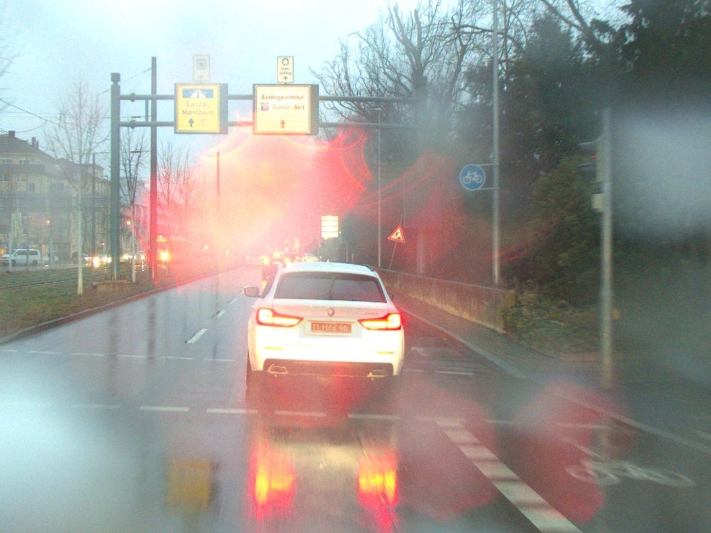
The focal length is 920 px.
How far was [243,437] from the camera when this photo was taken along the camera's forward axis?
9503 mm

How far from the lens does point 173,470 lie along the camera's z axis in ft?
105

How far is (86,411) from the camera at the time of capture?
29.7 feet

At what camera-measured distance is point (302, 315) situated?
970 cm

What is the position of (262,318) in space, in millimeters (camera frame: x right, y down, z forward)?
(-987, 527, 9709)

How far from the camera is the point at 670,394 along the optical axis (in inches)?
458

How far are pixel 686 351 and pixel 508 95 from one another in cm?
1147

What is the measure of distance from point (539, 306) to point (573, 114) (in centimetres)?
684

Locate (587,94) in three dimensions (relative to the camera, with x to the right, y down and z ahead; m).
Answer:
(5.73, -4.06, 23.12)

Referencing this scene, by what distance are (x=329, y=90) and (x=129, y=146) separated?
7.32 m

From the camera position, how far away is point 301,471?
9494 millimetres

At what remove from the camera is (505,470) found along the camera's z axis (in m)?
7.32

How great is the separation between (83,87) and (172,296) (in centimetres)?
812

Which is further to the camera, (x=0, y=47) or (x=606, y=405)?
(x=0, y=47)

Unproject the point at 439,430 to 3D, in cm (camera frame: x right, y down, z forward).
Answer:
(86, 162, 959)

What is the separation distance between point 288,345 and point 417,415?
1516 mm

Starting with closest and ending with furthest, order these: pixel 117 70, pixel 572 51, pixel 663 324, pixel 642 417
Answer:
1. pixel 642 417
2. pixel 663 324
3. pixel 572 51
4. pixel 117 70

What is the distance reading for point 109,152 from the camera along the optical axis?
31870mm

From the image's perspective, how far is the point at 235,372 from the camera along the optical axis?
9584 millimetres

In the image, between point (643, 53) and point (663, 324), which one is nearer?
point (663, 324)

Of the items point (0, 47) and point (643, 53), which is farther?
point (643, 53)

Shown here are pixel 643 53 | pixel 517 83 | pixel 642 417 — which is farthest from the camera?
pixel 643 53

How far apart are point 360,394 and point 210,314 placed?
5.81 feet
